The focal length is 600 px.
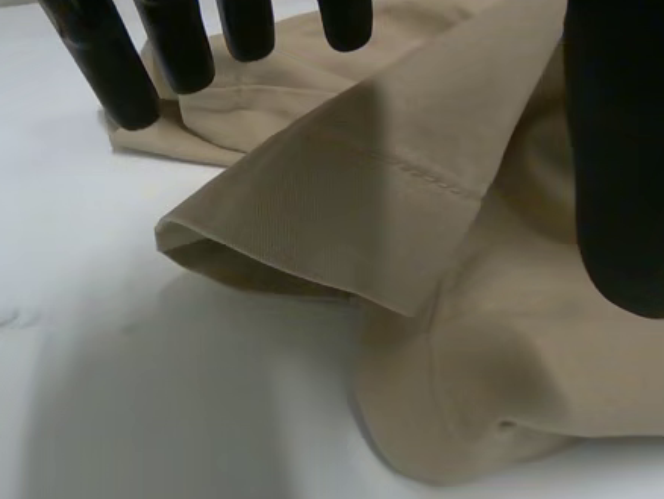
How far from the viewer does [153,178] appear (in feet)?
1.013

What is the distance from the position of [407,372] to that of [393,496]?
0.040m

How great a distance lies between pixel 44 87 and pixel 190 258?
282 millimetres

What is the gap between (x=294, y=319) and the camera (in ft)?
0.716

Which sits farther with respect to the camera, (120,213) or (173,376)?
(120,213)

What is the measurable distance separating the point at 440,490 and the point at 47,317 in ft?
0.511

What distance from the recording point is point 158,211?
0.926 ft

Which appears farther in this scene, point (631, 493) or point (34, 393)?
point (34, 393)

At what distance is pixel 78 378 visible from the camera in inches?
7.94

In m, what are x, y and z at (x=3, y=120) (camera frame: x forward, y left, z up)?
(0.390, 0.215, 0.085)

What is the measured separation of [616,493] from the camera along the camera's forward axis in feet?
0.522

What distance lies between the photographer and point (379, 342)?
0.658 feet

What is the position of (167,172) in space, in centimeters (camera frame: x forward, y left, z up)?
(31.4, 8.6, 4.1)

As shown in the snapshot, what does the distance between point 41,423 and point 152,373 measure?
35 millimetres

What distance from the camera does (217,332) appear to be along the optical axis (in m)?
0.215

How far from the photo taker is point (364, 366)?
0.195m

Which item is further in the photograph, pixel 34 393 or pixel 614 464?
pixel 34 393

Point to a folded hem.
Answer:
(317, 228)
